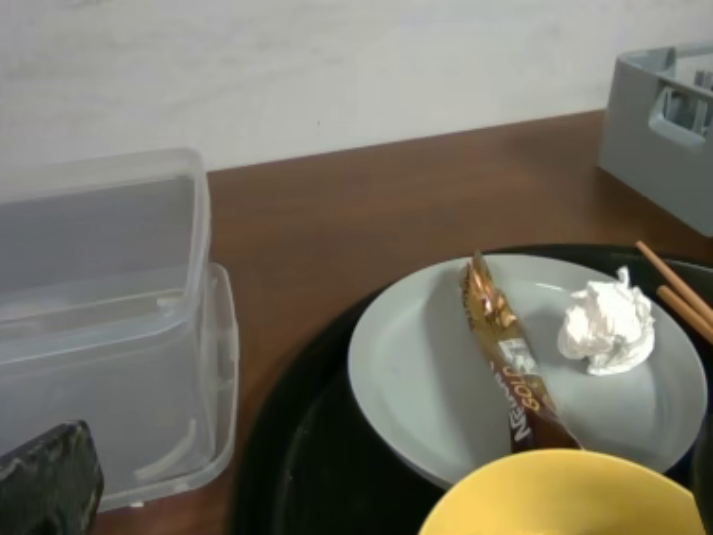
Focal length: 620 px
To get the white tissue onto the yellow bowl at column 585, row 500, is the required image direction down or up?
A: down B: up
A
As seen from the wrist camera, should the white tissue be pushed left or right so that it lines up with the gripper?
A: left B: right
A
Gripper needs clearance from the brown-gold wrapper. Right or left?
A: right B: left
B
